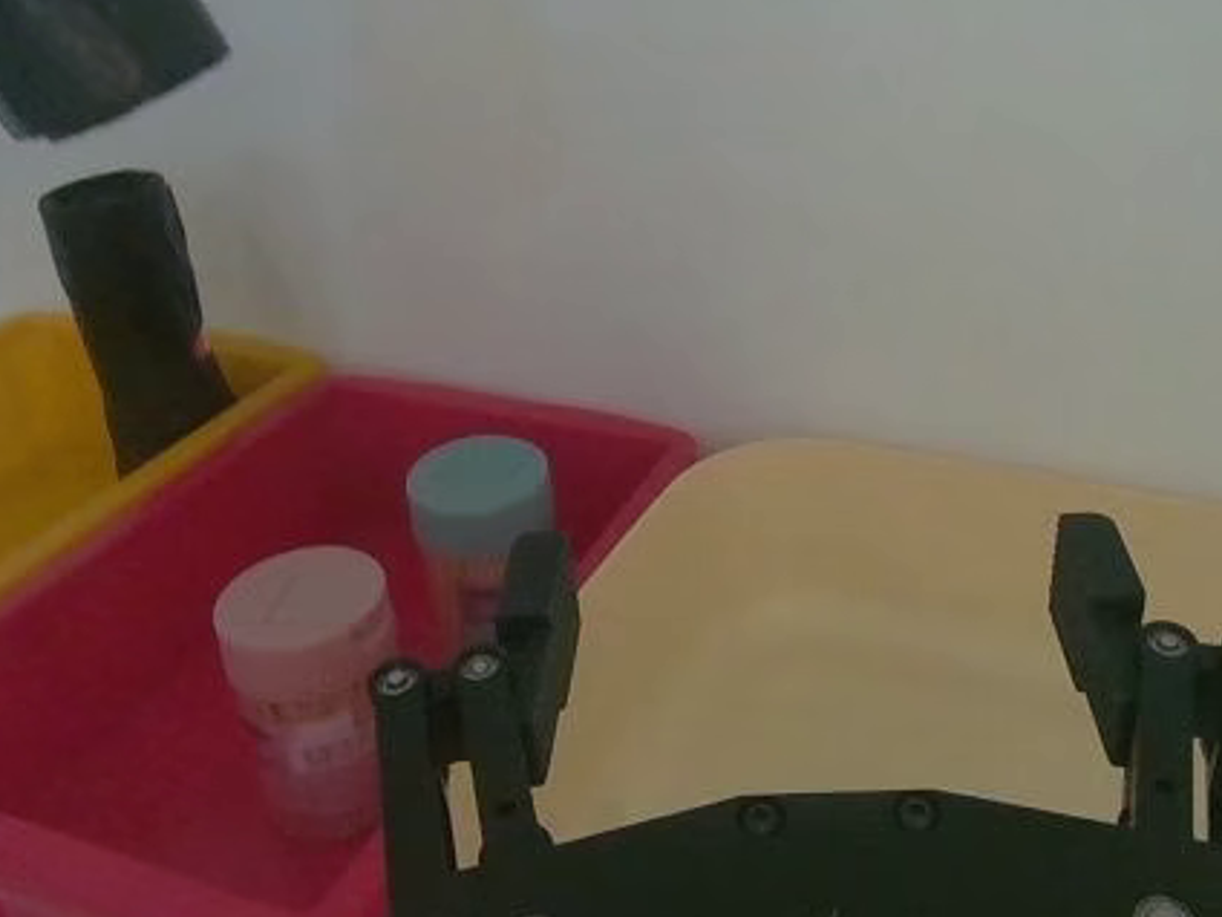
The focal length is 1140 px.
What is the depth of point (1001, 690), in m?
0.407
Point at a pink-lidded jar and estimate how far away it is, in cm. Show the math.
Position in the image: (306, 621)
Endpoints: (287, 551), (354, 834)
Size in pixels = sqrt((354 - 287)^2 + (834 - 551)^2) = 291 px
Physical size: about 9.1 cm
Distance = focal length * physical size / size in pixels = 1140 * 9.1 / 291 = 35.6 cm
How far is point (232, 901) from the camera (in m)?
0.259
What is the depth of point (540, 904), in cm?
10.8
